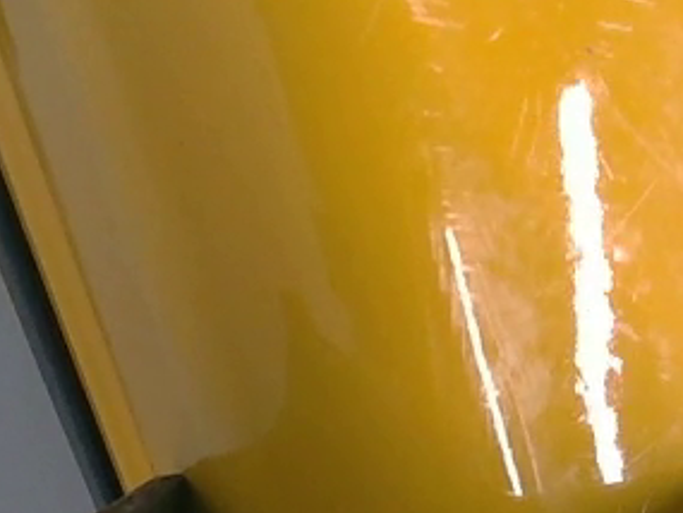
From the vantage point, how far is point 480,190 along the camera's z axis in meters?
0.119

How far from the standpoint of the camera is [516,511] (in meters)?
0.118

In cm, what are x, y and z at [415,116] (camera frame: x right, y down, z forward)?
(1.0, -1.7, 11.7)

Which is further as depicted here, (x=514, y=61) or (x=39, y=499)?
(x=39, y=499)

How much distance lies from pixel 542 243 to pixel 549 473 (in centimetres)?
3.0

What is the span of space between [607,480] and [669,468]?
1.2 centimetres

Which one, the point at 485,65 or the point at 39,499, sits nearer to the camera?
the point at 485,65

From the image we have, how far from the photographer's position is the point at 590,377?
0.125 metres

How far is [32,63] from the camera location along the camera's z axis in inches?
5.67

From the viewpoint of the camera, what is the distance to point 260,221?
0.121 meters

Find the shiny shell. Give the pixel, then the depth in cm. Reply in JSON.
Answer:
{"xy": [504, 152], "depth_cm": 12.1}

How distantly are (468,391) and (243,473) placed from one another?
3.4 cm

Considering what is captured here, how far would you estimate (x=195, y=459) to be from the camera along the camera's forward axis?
141mm

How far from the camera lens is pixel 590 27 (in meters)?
0.131

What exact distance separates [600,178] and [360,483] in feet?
0.173

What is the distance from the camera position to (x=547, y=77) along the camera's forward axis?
0.126 m

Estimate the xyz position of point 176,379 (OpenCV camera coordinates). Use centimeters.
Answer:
(-2.3, 1.8, 14.0)
